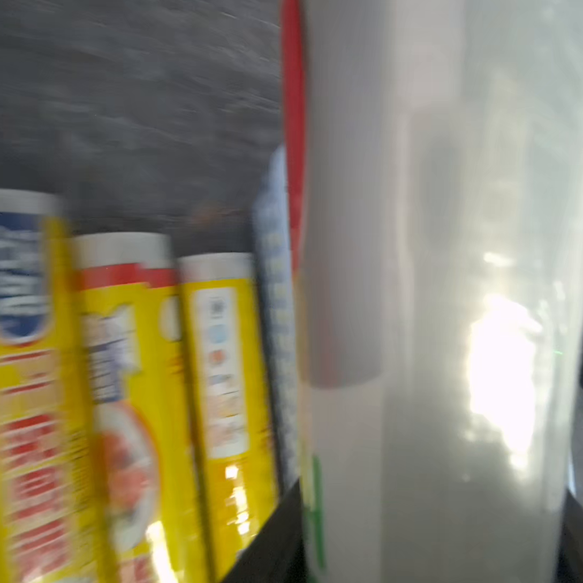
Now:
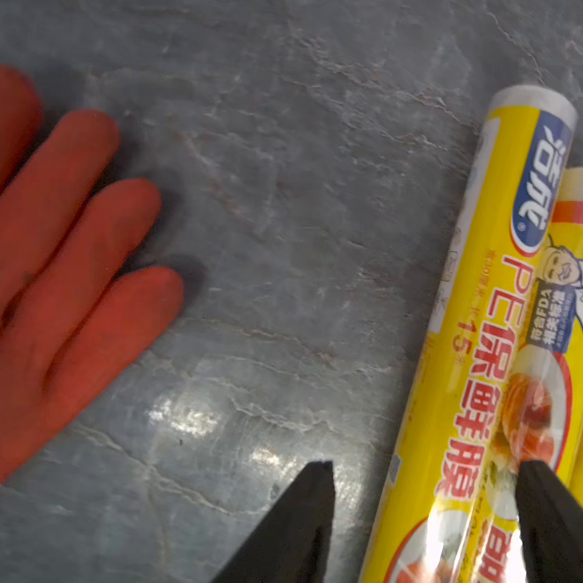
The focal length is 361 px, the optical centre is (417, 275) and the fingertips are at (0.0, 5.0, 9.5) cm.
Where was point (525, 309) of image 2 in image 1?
[61, 385]
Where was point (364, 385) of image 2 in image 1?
out of view
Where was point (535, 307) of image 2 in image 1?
[83, 373]
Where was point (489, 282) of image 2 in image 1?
out of view
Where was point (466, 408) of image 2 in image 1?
[22, 501]
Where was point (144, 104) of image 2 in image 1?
out of view
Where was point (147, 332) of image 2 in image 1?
out of view
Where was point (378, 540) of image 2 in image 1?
out of view
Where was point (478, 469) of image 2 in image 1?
[66, 536]
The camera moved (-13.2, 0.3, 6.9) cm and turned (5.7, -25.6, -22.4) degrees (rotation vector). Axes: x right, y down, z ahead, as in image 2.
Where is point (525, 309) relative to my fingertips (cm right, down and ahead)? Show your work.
In image 1: (61, 385)
Lens distortion: small
Corrected for the turn = (61, 385) rotated by (-5.7, 25.6, 22.4) degrees = (272, 307)
Disparity in x = 272 − 525 = -253 px
Pixels from centre = 272 − 417 = -145 px
Depth = (focal length × move right − pixels from centre × move ahead) / disparity = (361 × (-13.2) − (-145) × 6.9) / (-253) = (-4765.2 − (-1000.5)) / (-253) = -3764.7 / (-253) = 14.9 cm
Right of the camera = (x − centre x) × depth / focal length = (525 − 417) × 14.9 / 361 = 4.5 cm
Down from the camera = (y − centre y) × depth / focal length = (309 − 275) × 14.9 / 361 = 1.4 cm
From the fingertips = (right, down, depth) − fingertips = (4.5, 1.4, 14.9) − (0.0, 5.0, 9.5) = (4.5, -3.6, 5.4) cm
Would closing now pinch that exact spot? no
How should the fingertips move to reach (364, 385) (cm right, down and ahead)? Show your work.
In image 1: out of view, so can't triangulate
Depth by eye ≈ 16.9 cm
Right of the camera ≈ -2.5 cm
Down from the camera ≈ 4.8 cm
From the fingertips = (right, down, depth) − fingertips = (-2.5, 4.8, 16.9) − (0.0, 5.0, 9.5) = (-2.5, -0.2, 7.4) cm
Would closing now pinch that exact spot? no
